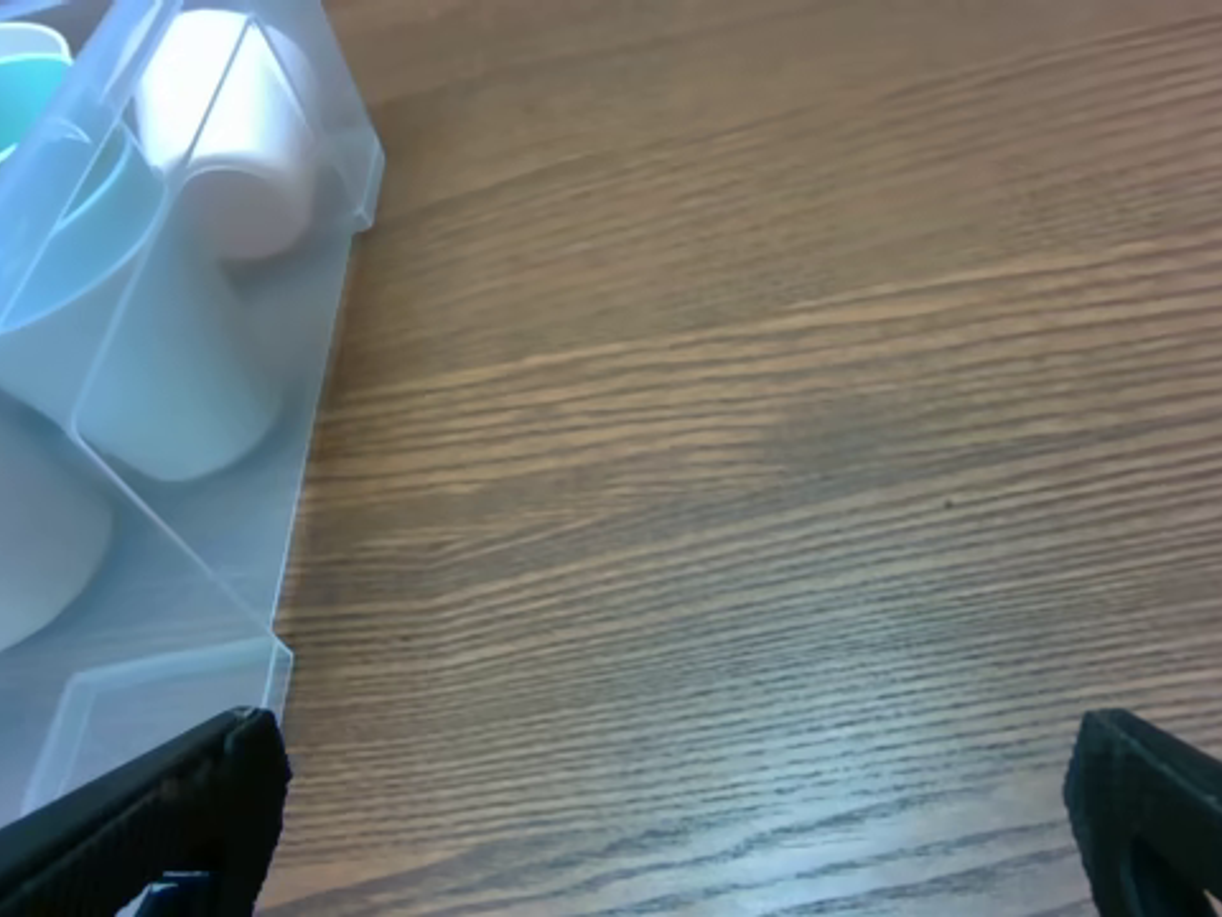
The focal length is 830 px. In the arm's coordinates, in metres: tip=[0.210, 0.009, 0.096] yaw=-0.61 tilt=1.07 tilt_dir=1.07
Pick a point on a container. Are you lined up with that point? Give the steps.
Container: pixel (92, 368)
Where the gripper would land, going straight down: (761, 900)
Offset right in the image ≈ -0.140 m
Offset up in the image ≈ 0.100 m
Image right, in the arm's axes = (cos(yaw), sin(yaw)) = (cos(-0.61), sin(-0.61)) = (0.820, -0.573)
Image up, in the arm's axes = (-sin(yaw), cos(yaw)) = (0.573, 0.820)
Move = offset right * image right + offset up * image up = -0.140 * (0.820, -0.573) + 0.100 * (0.573, 0.820) = (-0.058, 0.162) m
Target = tip + move = (0.210, 0.009) + (-0.058, 0.162) = (0.152, 0.171) m
Length of the move = sqrt((-0.058)^2 + 0.162^2) = 0.172 m
Lined up (within 0.02 m)? 0.172 >= 0.02, so no
